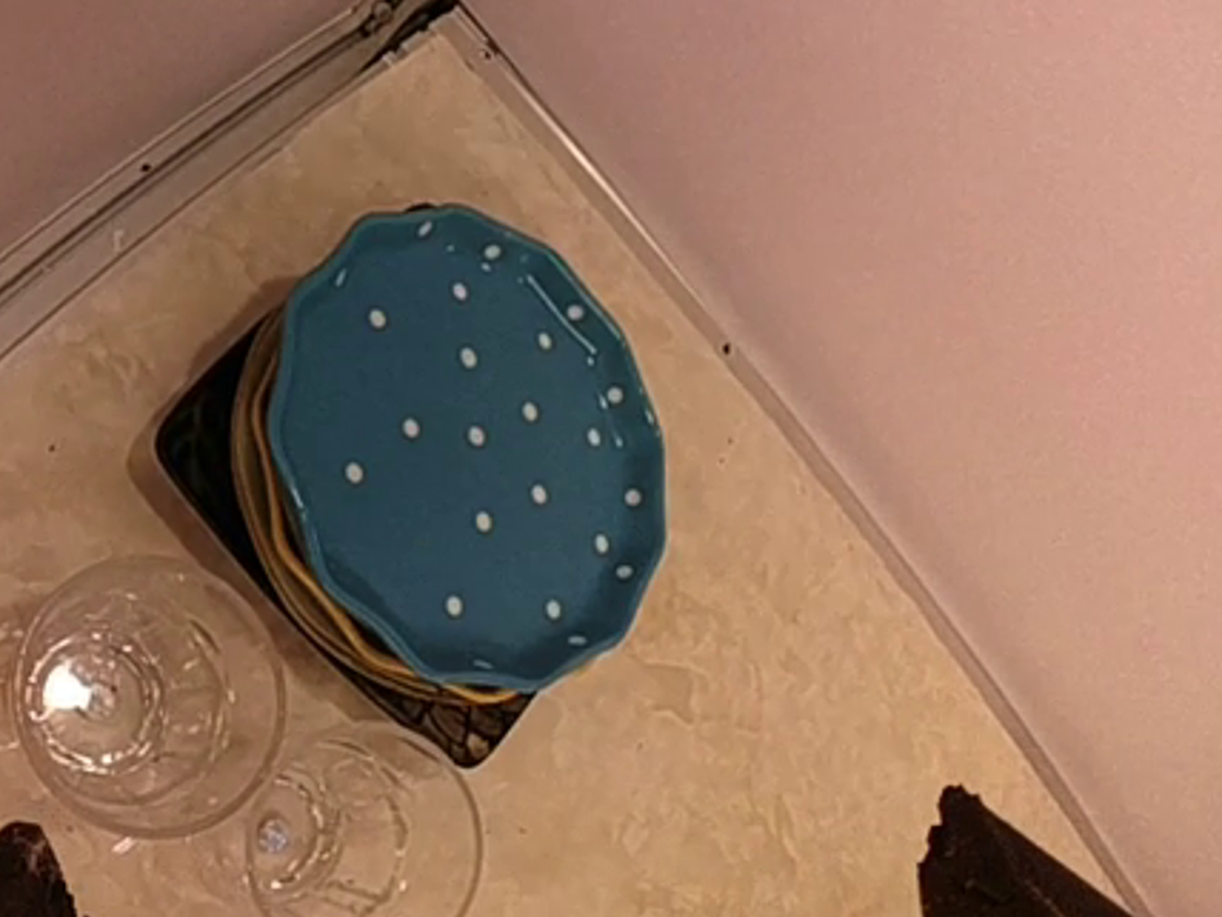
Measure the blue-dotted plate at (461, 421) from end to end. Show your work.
True span ≈ 19.4 cm
Edge pixels: (391, 216), (547, 685)
Span in the image = √((547 − 391)² + (685 − 216)²) = 494 px
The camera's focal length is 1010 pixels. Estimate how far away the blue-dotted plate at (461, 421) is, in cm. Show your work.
Depth = focal length × true span ÷ span in the image = 1010 × 19.4 ÷ 494 = 39.7 cm
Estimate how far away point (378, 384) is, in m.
0.384
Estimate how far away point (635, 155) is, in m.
0.592
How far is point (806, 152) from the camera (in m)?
0.527
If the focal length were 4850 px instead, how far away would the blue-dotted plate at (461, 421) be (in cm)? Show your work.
Depth = focal length × true span ÷ span in the image = 4850 × 19.4 ÷ 494 = 190.5 cm
